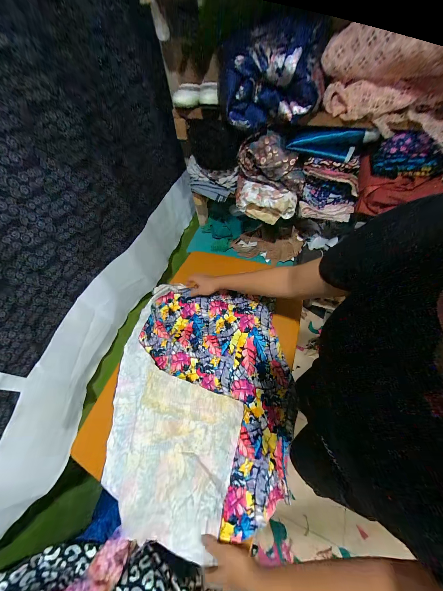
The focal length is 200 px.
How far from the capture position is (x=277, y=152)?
0.627 meters

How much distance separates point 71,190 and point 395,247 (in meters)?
0.872

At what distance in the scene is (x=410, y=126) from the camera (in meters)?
0.526

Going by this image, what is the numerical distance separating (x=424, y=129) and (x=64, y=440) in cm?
126.3

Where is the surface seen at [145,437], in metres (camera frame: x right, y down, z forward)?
(-0.186, 0.347, 0.499)

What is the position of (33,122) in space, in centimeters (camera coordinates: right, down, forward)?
(-35.5, -32.8, 38.4)

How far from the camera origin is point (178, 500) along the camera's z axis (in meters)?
0.420

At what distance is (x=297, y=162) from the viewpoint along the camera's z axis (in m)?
0.636

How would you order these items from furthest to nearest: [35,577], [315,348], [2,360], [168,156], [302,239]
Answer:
[315,348], [302,239], [168,156], [35,577], [2,360]

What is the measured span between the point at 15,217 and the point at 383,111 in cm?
87.9

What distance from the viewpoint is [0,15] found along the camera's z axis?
0.300 metres

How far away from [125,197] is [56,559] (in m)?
0.952

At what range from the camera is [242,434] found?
468 mm

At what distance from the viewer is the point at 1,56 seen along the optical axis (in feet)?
1.068

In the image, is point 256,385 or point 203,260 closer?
point 256,385

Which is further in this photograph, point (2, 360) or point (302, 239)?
point (302, 239)

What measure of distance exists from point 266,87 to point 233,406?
31.42 inches

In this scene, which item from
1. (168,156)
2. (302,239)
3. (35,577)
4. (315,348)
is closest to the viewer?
(35,577)

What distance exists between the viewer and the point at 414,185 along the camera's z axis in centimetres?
58.3

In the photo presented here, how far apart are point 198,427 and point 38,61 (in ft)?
2.561

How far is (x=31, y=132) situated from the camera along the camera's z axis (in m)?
0.386

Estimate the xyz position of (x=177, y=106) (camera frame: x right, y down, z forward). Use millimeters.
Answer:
(-135, -579, 623)

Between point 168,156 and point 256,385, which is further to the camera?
point 168,156
